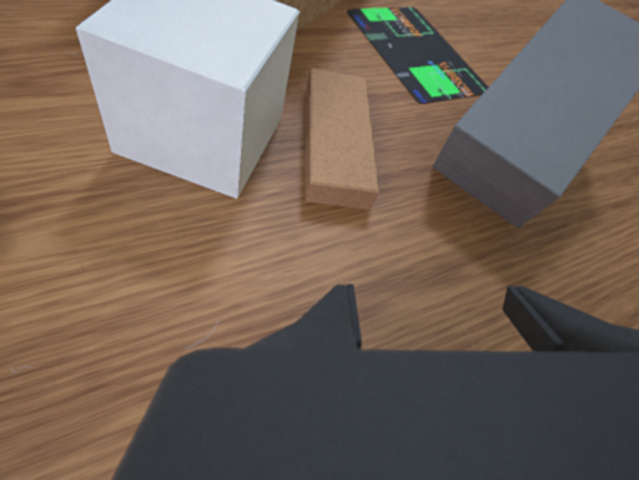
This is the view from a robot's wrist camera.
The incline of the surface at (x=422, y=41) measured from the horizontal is 0°.
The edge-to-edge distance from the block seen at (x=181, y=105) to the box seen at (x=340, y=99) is 0.011 meters.
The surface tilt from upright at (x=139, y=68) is 0°.
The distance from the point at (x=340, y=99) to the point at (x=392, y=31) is 0.096 meters.
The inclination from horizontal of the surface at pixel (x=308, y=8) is 90°.
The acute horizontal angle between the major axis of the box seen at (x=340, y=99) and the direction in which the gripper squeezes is 89°.
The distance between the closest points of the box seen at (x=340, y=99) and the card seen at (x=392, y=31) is 0.031 meters.
